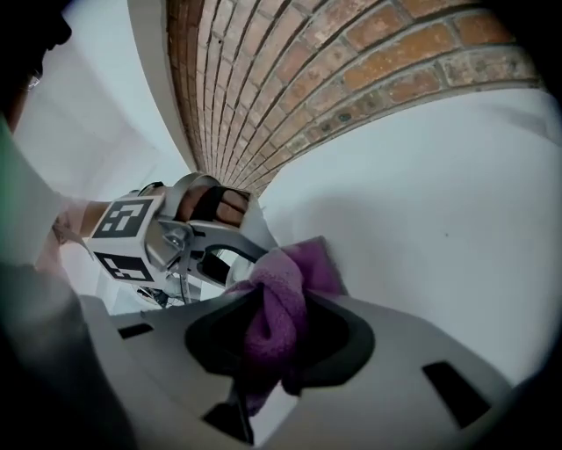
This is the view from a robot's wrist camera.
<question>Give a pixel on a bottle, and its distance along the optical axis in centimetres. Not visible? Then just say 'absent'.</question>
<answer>absent</answer>
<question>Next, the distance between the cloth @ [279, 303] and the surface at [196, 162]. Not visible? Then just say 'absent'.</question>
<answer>approximately 196.8 centimetres</answer>
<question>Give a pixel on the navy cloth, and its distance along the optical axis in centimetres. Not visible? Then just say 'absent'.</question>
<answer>absent</answer>
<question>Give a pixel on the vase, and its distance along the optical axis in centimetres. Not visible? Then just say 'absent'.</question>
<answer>absent</answer>
